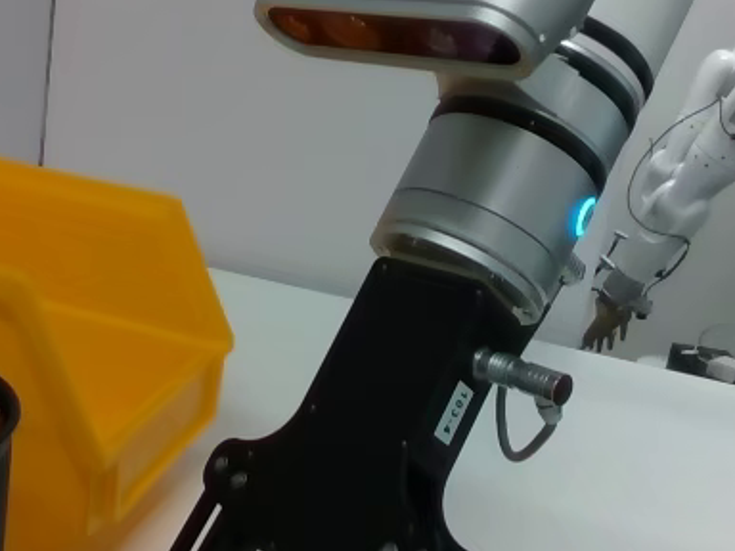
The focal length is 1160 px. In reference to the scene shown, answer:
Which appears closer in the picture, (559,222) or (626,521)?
(559,222)

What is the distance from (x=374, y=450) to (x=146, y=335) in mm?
230

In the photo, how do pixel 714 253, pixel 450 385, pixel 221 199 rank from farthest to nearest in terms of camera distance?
pixel 714 253 > pixel 221 199 > pixel 450 385

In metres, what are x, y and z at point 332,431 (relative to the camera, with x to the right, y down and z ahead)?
(-0.010, 0.042, 0.314)

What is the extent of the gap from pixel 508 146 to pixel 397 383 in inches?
2.86

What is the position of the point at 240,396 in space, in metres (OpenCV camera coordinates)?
(-0.068, 0.065, 0.617)

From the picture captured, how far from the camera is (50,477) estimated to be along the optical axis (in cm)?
40.5

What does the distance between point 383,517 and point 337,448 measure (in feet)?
0.075

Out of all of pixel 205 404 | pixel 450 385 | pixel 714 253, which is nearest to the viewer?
pixel 450 385

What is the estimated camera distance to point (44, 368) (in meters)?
0.389

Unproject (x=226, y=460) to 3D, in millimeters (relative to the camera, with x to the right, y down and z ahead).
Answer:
(-39, 52, 325)

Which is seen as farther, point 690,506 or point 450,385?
point 690,506

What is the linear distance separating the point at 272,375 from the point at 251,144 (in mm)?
216

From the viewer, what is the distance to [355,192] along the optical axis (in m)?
0.803

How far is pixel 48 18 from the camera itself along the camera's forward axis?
80.1 cm

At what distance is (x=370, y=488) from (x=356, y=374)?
3.2cm

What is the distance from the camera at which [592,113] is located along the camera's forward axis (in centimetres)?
33.2

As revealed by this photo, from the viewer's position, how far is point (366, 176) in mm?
798

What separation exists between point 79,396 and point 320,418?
11.5 centimetres

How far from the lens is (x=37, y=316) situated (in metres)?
0.383

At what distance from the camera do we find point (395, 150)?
2.593ft

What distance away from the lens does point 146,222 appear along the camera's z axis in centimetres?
50.6

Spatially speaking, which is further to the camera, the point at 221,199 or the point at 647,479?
the point at 221,199
